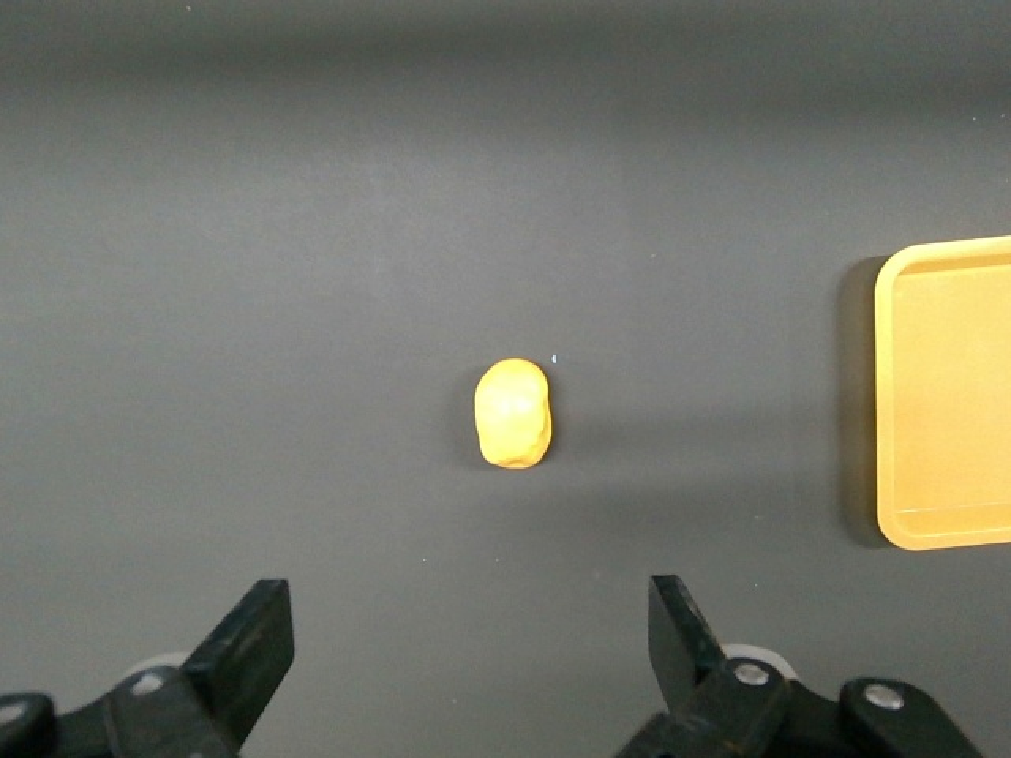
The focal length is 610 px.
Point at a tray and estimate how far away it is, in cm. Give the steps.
Position in the image: (942, 292)
Opposite edges: (943, 243), (943, 547)
Size in pixels = 547 − 243 = 304 px
Real size ≈ 26.3 cm
Distance from the camera = focal length × real size / size in pixels = 610 × 26.3 / 304 = 52.8 cm
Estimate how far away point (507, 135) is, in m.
0.518
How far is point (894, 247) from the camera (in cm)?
52.8
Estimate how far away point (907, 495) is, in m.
0.554
